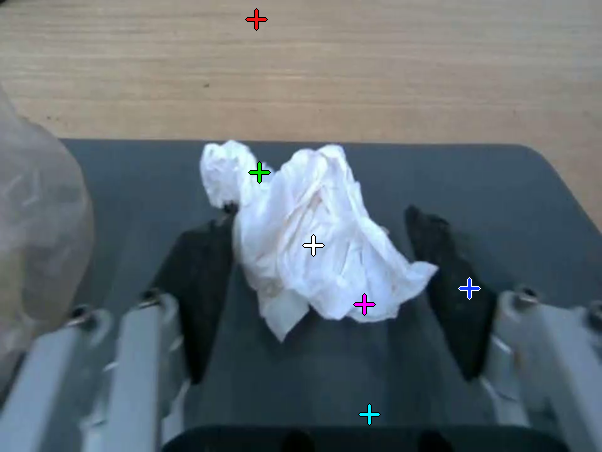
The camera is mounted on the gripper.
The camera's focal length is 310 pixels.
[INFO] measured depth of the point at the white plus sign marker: 11.9cm
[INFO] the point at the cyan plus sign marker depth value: 11.3cm
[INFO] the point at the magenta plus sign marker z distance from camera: 11.9cm
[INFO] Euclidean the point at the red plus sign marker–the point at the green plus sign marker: 19.0cm
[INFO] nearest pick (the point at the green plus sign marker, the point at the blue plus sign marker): the point at the blue plus sign marker
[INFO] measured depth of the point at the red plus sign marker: 27.9cm
